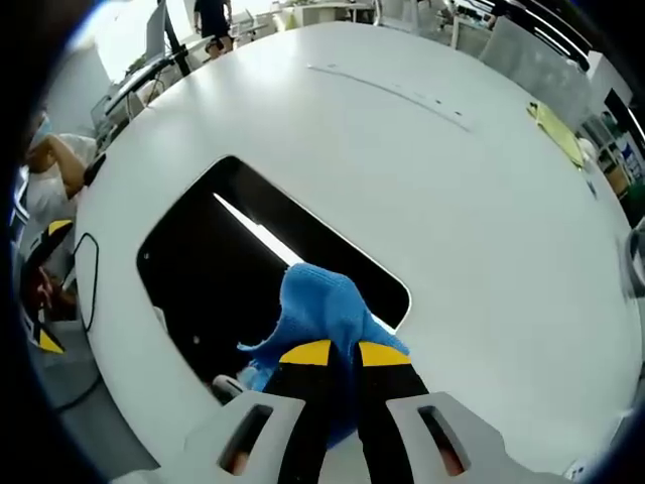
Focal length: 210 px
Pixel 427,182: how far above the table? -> 0.0 cm
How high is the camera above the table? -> 14.9 cm
